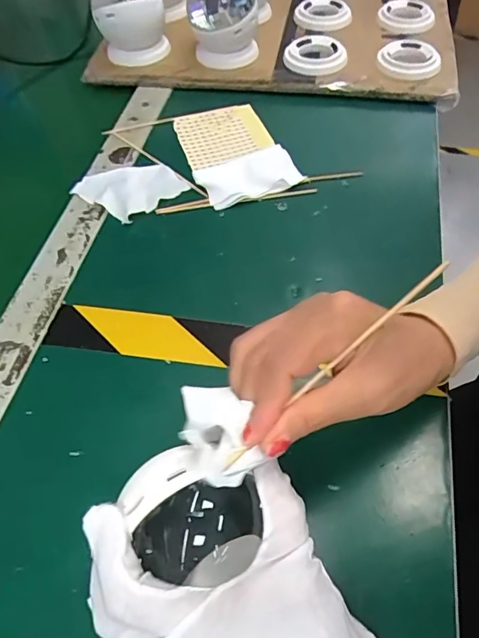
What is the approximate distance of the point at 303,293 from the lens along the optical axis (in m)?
0.38

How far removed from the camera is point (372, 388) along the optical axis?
0.695ft

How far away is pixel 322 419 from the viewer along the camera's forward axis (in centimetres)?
21.2

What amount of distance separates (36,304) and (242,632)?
0.30 meters

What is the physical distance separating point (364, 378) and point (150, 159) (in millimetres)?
362

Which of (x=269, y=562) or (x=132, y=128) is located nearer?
(x=269, y=562)

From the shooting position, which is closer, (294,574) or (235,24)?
(294,574)

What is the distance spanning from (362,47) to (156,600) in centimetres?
78.9

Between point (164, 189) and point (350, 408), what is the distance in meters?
0.32

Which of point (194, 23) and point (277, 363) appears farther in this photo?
point (194, 23)

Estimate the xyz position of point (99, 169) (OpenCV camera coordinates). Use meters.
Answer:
(-0.136, -0.146, 0.491)

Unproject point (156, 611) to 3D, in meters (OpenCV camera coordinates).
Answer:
(-0.032, 0.117, 0.184)

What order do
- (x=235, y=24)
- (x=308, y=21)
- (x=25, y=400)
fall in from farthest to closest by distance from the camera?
(x=308, y=21) > (x=235, y=24) > (x=25, y=400)

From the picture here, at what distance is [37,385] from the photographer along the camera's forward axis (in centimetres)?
34.4

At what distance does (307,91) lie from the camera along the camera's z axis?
55.3 cm

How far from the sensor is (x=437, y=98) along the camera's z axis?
1.717ft

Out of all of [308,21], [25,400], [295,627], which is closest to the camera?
[295,627]

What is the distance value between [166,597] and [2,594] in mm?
134

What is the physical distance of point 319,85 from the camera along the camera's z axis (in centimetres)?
54.9

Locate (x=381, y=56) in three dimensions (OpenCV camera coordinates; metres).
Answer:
(0.166, -0.303, 0.550)

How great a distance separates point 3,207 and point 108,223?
1.12 meters

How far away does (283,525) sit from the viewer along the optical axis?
0.698 ft

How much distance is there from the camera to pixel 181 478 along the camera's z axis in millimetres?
213
